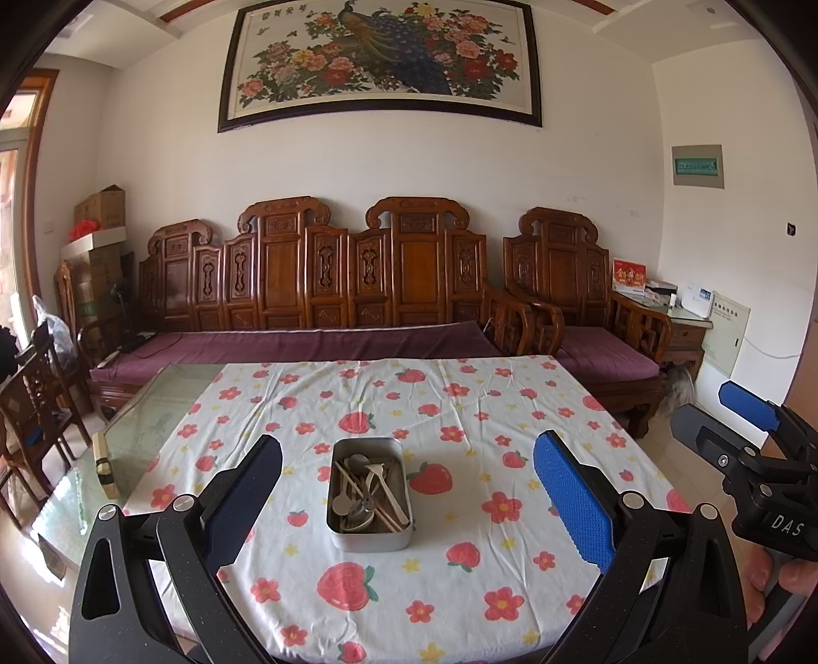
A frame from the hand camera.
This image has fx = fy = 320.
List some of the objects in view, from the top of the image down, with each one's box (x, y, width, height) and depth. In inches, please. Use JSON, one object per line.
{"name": "wooden sofa", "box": [78, 197, 456, 213], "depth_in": 59.1}
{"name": "wooden sofa", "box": [504, 207, 167, 231], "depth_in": 51.5}
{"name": "wooden side table", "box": [610, 292, 103, 89], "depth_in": 43.0}
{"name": "floral tablecloth", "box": [126, 356, 558, 308], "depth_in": 13.9}

